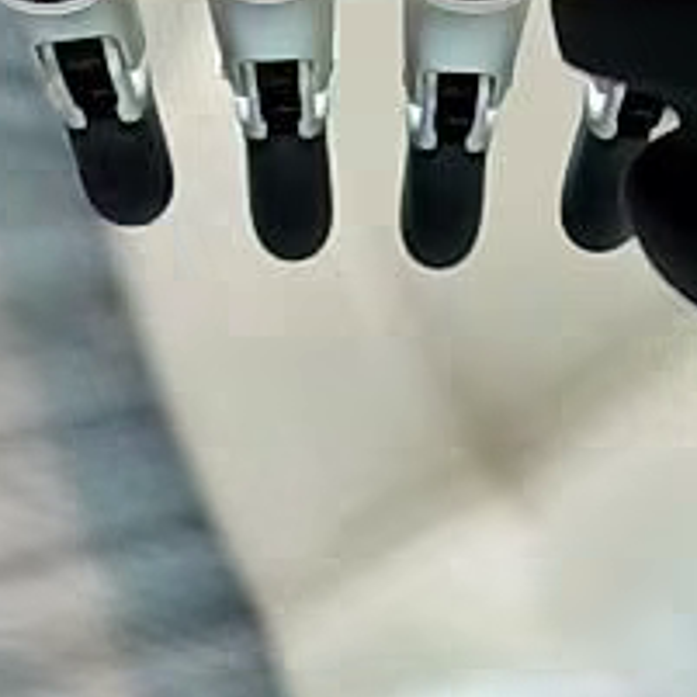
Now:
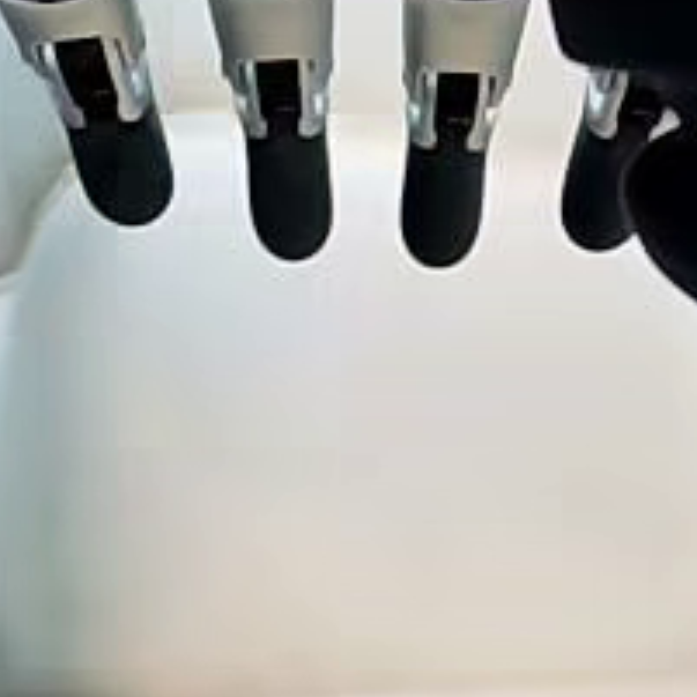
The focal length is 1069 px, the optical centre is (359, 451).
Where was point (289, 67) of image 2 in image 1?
on the gripper
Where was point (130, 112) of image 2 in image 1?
on the gripper
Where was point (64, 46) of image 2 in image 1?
on the gripper
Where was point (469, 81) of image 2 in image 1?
on the gripper
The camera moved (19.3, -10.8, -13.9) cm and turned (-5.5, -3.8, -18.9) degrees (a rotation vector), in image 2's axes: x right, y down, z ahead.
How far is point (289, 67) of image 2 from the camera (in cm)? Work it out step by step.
Same point in image 1: it moves with the camera, so can't triangulate
Depth ≈ 16.2 cm
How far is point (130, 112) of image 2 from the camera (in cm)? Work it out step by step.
Same point in image 1: it moves with the camera, so can't triangulate
Depth ≈ 15.7 cm
